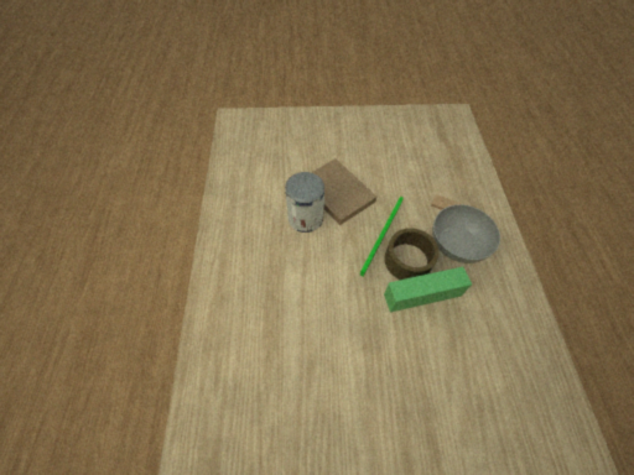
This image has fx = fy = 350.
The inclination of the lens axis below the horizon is 58°.
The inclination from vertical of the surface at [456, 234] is 90°.
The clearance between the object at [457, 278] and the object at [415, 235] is 0.010 meters.
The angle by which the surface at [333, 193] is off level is 0°.
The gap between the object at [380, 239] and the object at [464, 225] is 0.079 meters.
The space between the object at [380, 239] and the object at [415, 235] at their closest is 0.017 meters.
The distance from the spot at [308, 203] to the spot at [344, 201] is 0.130 meters.
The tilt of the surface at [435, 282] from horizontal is 0°.
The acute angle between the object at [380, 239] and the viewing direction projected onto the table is 28°.
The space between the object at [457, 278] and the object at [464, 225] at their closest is 0.020 meters.
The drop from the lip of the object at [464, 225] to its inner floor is 0.043 meters.
